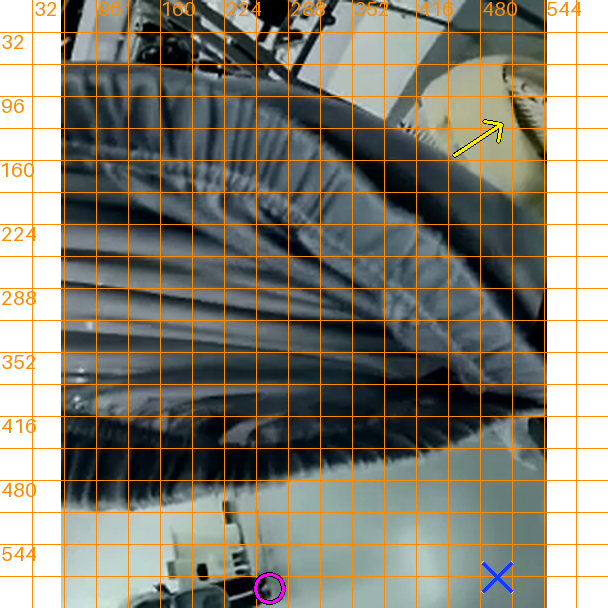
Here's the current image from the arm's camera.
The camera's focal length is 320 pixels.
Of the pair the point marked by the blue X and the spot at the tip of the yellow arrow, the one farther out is the point marked by the blue X.
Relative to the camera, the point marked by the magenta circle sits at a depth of 189.6cm.
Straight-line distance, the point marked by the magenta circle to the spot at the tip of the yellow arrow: 296.1cm.
